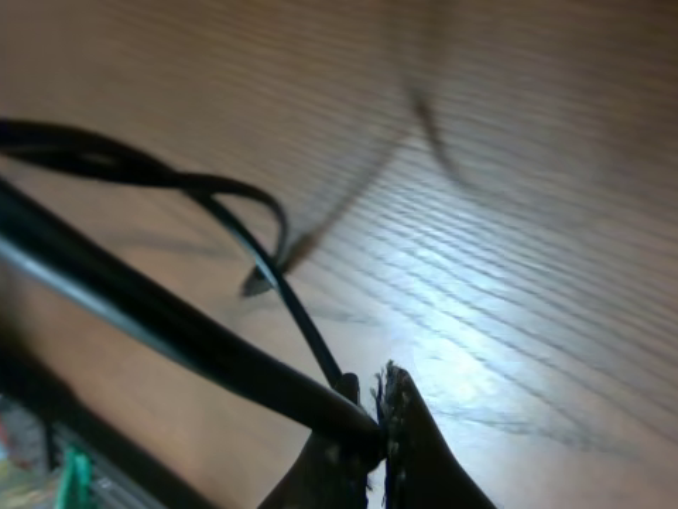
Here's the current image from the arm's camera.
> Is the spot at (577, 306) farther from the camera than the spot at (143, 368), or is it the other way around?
the spot at (143, 368)
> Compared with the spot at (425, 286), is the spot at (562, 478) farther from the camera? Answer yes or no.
no
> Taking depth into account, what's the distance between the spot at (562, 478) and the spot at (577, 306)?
about 9.5cm
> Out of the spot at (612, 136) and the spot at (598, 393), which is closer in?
the spot at (612, 136)
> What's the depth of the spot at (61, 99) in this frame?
about 27.3cm
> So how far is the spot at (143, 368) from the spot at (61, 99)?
about 17.5cm
